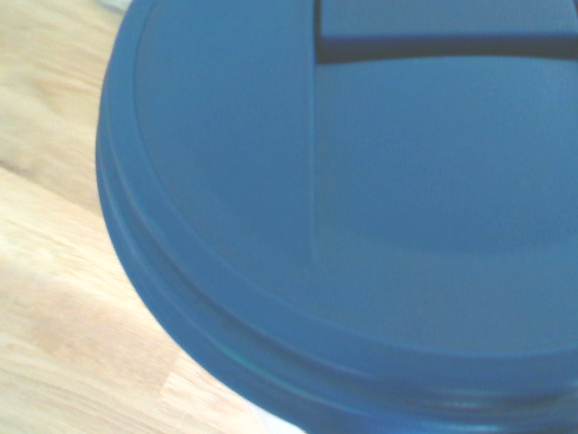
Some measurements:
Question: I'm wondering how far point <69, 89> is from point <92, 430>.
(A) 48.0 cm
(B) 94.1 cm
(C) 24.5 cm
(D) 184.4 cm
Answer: C

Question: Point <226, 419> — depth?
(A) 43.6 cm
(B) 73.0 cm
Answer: A

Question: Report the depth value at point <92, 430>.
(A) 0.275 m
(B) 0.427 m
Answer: B

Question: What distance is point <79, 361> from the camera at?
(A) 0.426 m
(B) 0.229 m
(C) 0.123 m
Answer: A

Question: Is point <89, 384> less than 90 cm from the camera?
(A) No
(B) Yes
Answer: B

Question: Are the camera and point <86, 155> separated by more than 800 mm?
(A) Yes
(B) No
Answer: B

